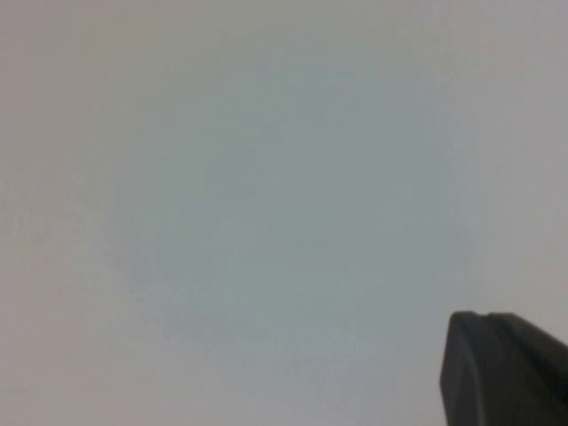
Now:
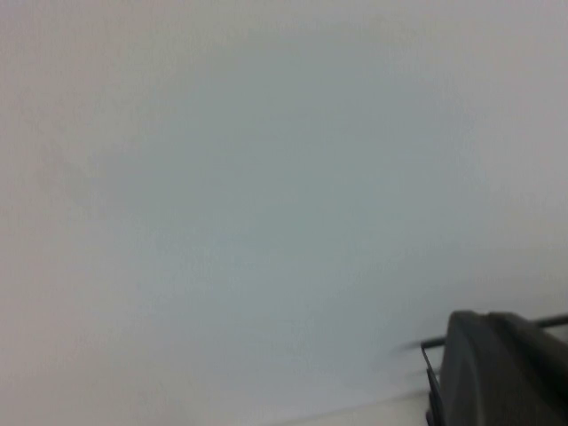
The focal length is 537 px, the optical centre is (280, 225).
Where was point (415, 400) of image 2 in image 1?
out of view
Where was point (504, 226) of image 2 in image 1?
hidden
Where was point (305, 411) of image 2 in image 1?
out of view
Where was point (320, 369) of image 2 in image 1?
out of view
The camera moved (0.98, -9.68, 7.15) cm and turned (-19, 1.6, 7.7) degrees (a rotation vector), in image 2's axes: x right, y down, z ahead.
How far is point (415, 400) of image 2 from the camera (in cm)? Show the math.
Same point in image 1: out of view, so can't triangulate
Depth ≈ 73.6 cm
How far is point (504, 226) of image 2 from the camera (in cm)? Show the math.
Same point in image 1: hidden, so can't triangulate
Depth ≈ 50.3 cm
